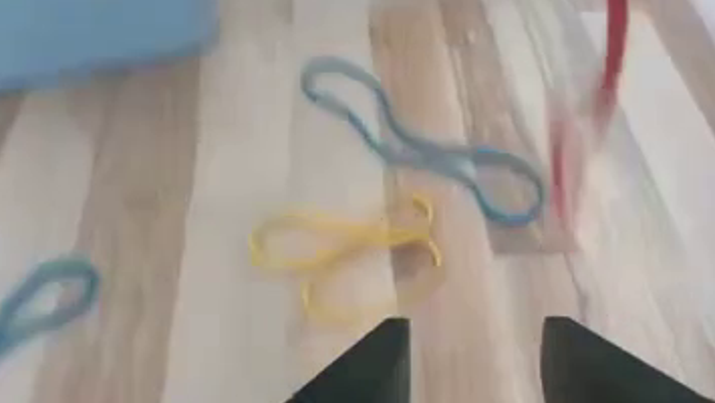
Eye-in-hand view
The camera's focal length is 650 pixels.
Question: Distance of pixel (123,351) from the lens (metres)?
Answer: 0.251 m

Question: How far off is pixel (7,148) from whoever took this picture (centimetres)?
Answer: 32.3 cm

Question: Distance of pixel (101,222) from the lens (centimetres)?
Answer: 29.3 cm

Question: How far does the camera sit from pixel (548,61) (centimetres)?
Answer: 36.8 cm

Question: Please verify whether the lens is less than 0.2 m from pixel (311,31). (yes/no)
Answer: No

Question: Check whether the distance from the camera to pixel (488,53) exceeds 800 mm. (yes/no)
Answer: No

